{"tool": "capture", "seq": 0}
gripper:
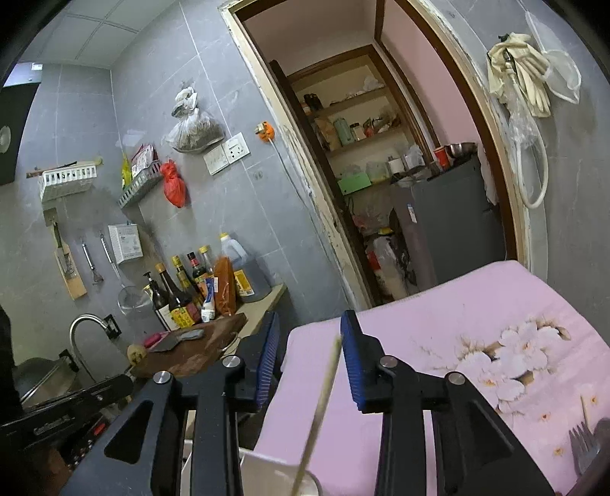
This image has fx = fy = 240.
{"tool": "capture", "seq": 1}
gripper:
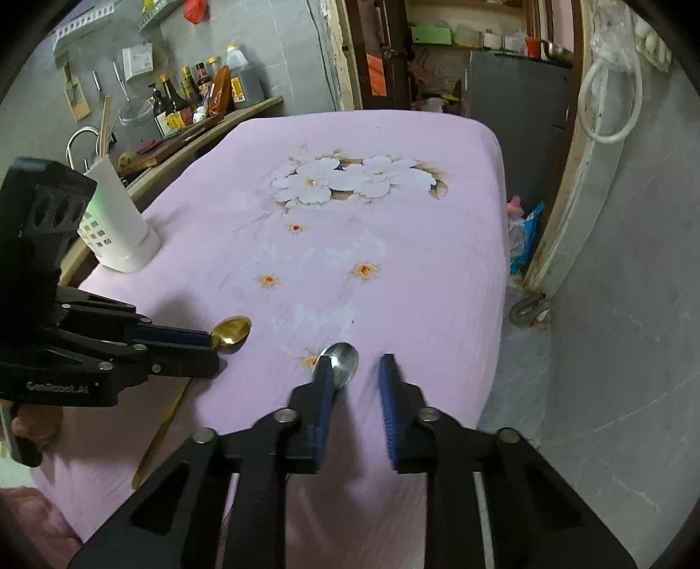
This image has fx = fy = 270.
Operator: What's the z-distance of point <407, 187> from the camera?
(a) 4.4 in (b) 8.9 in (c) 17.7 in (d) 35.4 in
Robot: b
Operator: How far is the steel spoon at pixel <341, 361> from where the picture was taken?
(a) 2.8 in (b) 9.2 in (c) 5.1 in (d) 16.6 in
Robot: c
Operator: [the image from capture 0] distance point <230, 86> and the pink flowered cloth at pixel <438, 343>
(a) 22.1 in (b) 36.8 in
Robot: b
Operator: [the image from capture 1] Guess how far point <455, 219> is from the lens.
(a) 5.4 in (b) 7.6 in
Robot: b
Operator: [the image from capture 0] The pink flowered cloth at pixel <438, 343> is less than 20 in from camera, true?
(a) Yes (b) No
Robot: a
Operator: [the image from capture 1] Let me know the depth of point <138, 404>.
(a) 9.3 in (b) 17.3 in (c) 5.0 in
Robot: c
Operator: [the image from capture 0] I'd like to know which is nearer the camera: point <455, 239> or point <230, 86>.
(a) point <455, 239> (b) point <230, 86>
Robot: b
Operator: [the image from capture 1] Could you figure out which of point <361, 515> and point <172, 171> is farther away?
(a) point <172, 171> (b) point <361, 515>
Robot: a
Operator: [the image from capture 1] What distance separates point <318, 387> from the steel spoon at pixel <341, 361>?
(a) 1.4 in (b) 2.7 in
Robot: a
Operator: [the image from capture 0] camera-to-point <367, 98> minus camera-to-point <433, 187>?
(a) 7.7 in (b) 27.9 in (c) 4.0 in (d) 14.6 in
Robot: b
